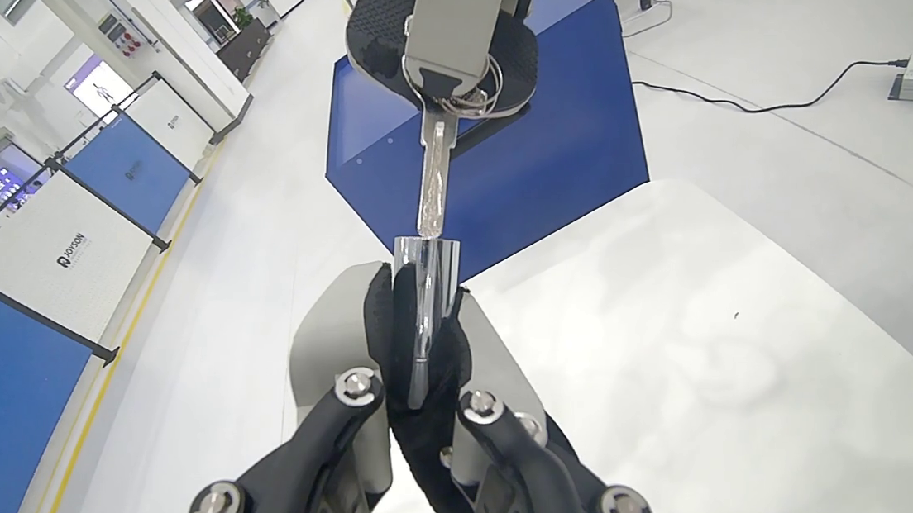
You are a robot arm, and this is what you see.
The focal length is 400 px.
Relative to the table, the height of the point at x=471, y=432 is 0.321 metres.
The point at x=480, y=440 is 0.321 metres above the table.
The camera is 0.398 metres above the table.
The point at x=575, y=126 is 0.092 metres above the table.
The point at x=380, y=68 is 0.369 metres above the table.
